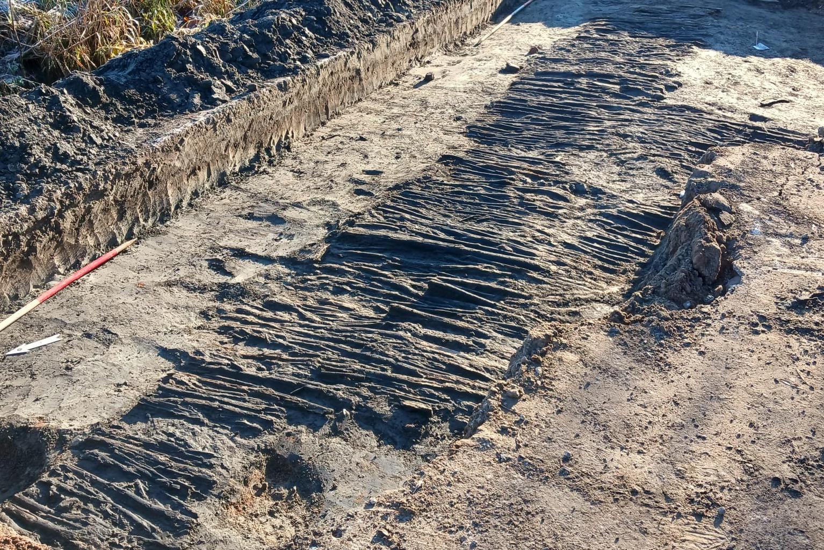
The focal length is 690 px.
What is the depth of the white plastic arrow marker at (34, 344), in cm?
420.3
